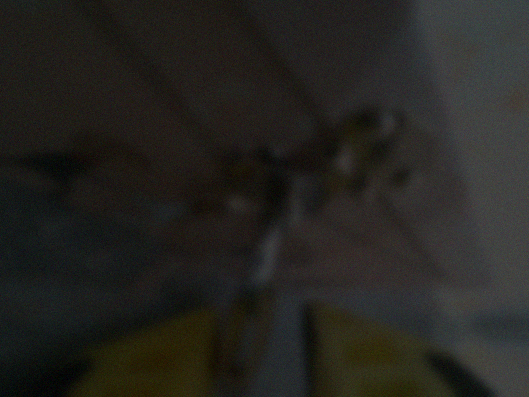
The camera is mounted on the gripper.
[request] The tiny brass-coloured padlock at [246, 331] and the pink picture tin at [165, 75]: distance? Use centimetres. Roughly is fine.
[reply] 5cm
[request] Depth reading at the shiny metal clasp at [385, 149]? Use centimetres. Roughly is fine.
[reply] 5cm
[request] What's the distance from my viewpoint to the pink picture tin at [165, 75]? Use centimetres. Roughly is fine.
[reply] 4cm
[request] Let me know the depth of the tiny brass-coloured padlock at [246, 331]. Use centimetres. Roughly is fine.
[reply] 7cm
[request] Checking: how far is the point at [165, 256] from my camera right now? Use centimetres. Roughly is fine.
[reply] 10cm
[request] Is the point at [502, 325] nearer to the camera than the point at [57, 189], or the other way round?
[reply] the point at [57, 189]
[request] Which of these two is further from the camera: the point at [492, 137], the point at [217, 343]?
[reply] the point at [492, 137]
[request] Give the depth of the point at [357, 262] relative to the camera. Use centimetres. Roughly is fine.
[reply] 11cm
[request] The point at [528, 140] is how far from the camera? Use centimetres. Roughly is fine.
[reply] 37cm
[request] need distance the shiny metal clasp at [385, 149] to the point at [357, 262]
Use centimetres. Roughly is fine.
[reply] 6cm
